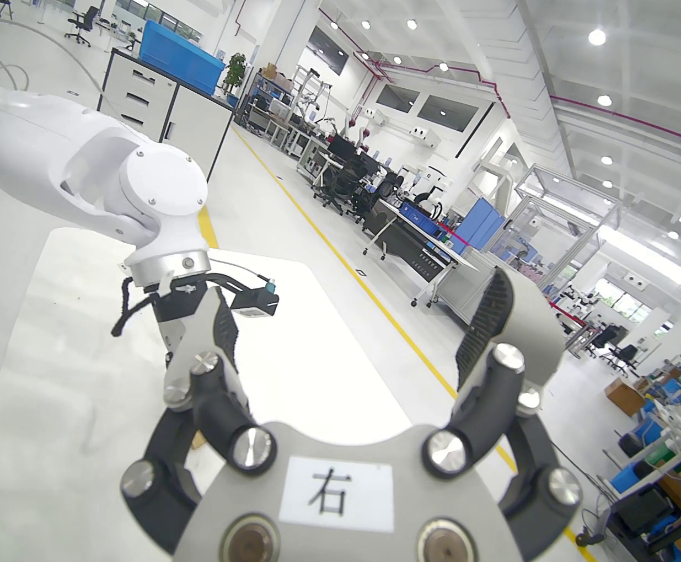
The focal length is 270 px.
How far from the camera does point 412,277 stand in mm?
4062

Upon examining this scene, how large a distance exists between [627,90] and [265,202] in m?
5.405

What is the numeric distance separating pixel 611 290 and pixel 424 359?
18.542 feet

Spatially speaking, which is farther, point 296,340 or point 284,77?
point 284,77

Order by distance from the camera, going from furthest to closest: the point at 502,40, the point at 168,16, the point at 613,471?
1. the point at 168,16
2. the point at 502,40
3. the point at 613,471

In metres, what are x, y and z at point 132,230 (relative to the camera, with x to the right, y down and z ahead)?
(-0.199, -0.049, 0.245)

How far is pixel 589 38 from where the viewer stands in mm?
2953

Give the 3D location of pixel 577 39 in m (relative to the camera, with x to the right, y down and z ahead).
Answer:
(3.292, -3.334, 3.098)

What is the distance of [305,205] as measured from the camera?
418.6cm

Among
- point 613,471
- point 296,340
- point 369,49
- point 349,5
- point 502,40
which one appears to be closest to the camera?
point 296,340

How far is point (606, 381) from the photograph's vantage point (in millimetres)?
5077

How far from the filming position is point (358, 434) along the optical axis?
18.28 inches

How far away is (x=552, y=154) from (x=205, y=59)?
6.655m

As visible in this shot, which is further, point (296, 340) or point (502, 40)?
point (502, 40)

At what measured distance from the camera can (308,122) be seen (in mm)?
6083

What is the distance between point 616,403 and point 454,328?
410.8cm

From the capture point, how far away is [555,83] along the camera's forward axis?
4098 millimetres

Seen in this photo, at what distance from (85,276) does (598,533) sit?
2.558 metres

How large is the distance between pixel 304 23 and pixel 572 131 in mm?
6084

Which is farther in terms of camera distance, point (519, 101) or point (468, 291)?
point (519, 101)

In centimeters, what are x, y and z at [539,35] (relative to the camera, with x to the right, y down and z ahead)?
(298.3, -367.1, 342.6)

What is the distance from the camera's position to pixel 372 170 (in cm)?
514.4

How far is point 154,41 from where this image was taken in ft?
4.922
